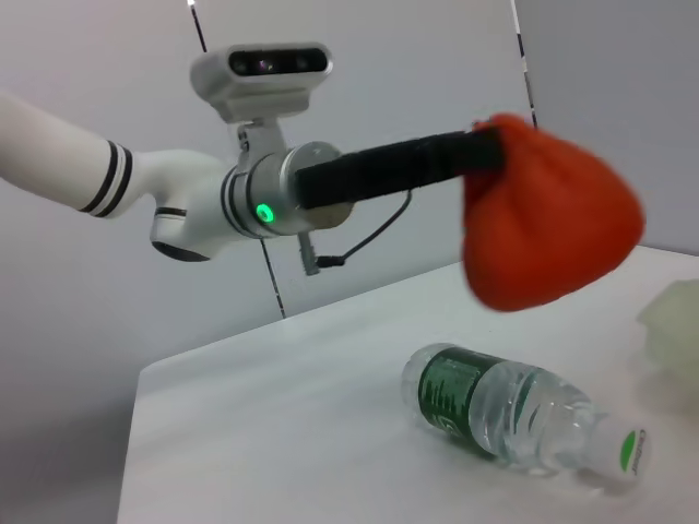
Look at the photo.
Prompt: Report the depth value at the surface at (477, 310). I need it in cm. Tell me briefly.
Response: 71.8 cm, roughly.

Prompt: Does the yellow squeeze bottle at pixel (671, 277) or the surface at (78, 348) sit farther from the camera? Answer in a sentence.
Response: I can't find the yellow squeeze bottle in this picture.

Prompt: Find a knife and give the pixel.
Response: The camera can't see the knife from here.

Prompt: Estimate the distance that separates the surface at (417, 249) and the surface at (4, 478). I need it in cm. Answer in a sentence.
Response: My estimate is 59.6 cm.

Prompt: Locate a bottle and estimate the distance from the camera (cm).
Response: (514, 419), 38.7 cm

